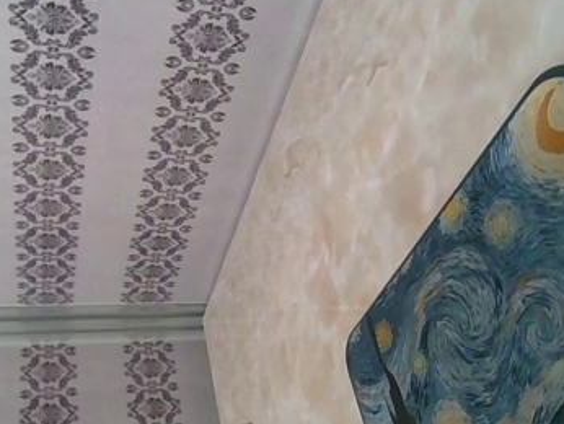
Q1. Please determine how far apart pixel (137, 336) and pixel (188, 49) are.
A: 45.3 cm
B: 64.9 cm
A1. A

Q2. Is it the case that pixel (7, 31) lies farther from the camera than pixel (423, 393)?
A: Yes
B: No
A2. A

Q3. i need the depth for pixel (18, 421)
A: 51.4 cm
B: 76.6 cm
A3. B

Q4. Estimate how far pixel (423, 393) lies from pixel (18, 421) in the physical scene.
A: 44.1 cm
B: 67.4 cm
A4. B

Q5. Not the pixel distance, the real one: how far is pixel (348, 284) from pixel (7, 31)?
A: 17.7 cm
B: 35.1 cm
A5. B

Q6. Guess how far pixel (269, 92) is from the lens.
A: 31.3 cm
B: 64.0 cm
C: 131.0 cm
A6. B

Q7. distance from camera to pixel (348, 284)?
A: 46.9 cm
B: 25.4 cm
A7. A

